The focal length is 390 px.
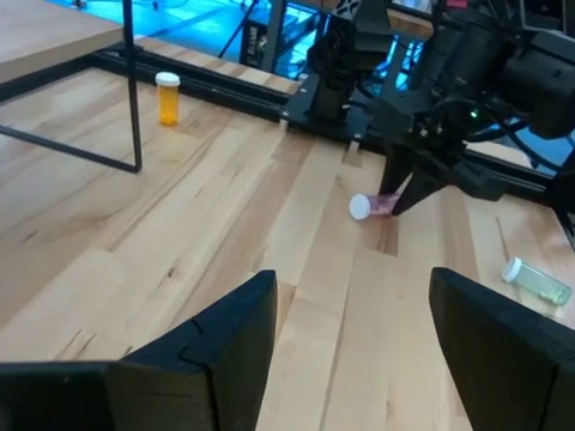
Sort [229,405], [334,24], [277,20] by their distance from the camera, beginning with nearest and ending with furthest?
1. [229,405]
2. [334,24]
3. [277,20]

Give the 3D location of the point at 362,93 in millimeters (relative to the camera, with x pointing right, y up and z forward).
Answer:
(106, 171, 542)

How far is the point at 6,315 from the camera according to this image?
276mm

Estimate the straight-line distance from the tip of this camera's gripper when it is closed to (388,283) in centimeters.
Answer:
27.0

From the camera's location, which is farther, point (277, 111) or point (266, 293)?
point (277, 111)

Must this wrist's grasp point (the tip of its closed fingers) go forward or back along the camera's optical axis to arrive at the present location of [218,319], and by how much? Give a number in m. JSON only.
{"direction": "back", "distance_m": 0.033}

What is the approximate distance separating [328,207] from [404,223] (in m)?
0.091

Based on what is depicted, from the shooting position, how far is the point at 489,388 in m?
0.073

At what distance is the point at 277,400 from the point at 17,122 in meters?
0.425

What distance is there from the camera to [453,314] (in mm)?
88

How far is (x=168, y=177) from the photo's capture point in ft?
1.407

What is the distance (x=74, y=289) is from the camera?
30.1cm

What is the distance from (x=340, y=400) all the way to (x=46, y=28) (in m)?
0.342

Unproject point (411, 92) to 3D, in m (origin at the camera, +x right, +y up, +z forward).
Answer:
(0.117, 0.116, 0.358)

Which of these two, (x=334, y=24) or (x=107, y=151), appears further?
(x=334, y=24)

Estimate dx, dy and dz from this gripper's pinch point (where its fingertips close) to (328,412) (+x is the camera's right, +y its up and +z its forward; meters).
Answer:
(0.009, -0.112, 0.149)

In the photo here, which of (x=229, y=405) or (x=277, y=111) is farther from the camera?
(x=277, y=111)

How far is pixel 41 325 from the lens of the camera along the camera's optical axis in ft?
0.901

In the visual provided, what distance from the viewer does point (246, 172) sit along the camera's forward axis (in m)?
0.465

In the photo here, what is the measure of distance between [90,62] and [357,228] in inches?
19.25

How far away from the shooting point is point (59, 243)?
1.091 feet

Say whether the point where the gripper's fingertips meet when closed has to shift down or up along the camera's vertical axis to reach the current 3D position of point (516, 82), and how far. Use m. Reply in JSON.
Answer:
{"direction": "up", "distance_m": 0.131}

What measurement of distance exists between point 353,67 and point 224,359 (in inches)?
19.83

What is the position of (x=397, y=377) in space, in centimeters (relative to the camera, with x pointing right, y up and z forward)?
(8.3, -12.3, 28.6)

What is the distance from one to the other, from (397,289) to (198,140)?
306 millimetres

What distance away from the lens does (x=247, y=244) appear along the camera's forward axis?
37.0 cm

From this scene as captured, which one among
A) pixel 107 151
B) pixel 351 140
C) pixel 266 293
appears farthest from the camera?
pixel 351 140
